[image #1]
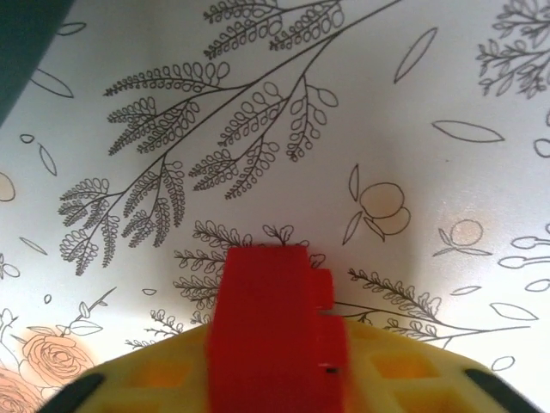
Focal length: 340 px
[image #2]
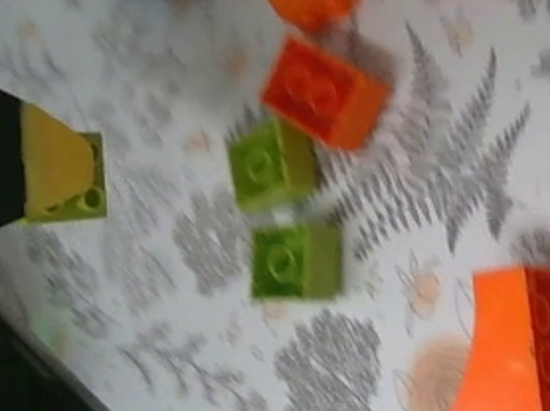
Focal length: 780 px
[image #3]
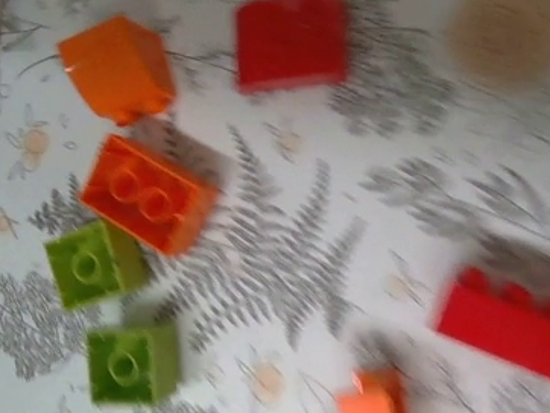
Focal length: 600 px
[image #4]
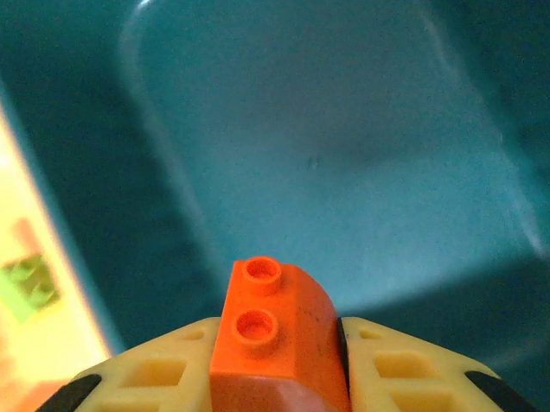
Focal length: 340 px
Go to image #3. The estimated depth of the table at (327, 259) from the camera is 242 mm.
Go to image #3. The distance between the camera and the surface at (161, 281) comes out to 266 mm.
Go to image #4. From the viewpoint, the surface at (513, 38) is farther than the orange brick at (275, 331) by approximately 33 mm.
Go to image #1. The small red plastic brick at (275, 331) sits 59 mm from the camera.
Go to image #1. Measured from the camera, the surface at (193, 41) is 67 mm away.
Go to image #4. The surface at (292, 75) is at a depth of 146 mm.
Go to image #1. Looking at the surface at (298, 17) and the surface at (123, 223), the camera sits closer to the surface at (298, 17).
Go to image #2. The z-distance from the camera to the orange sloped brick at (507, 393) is 234 mm.
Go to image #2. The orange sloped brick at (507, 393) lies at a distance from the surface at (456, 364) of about 48 mm.
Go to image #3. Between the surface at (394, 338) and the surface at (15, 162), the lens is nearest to the surface at (394, 338).
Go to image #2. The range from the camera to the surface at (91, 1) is 475 mm.
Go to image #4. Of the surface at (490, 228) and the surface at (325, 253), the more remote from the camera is the surface at (325, 253).
